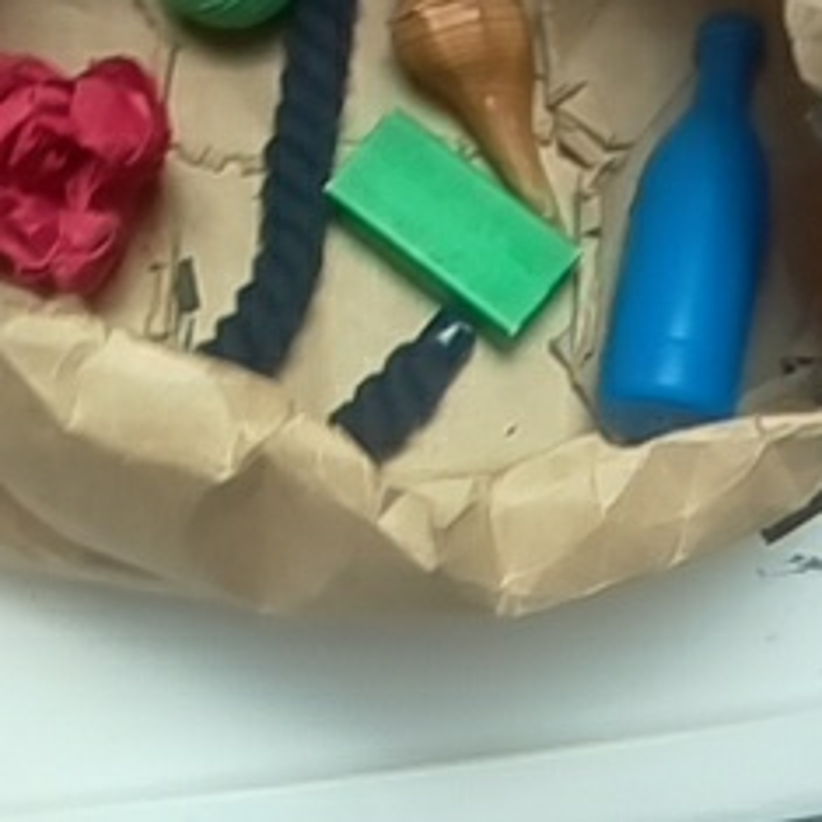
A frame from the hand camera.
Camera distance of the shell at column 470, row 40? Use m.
0.283m

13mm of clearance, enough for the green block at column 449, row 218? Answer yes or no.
no

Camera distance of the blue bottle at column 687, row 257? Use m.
0.275m

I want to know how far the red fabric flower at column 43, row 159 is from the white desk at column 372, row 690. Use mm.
153mm

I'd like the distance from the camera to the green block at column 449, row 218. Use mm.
289mm

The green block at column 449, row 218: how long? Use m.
0.062m

